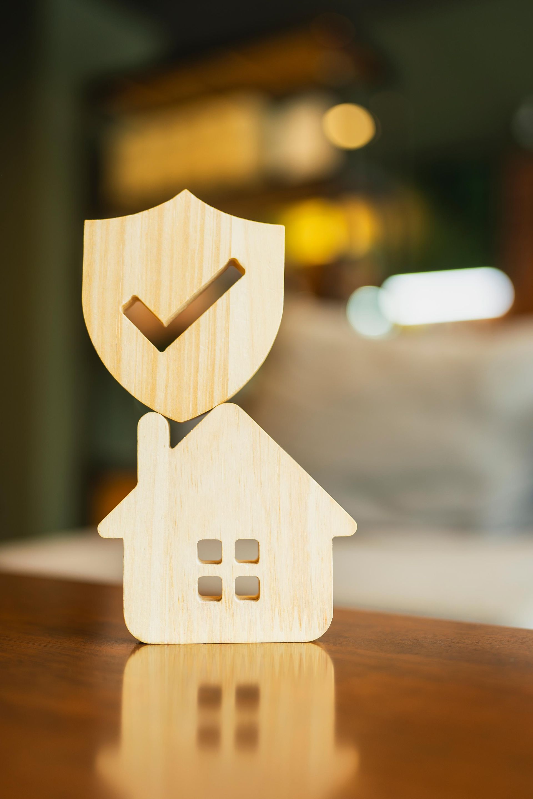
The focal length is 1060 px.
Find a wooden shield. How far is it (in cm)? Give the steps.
Pixel: (169, 287)
Edges: (169, 201), (196, 415)
Apparent size = sqrt((196 - 169)^2 + (415 - 201)^2) = 216 px
True size: about 6.6 cm
Depth = focal length * true size / apparent size = 1060 * 6.6 / 216 = 32.4 cm
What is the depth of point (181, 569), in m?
0.31
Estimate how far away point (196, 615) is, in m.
0.31
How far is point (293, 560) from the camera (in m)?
0.31
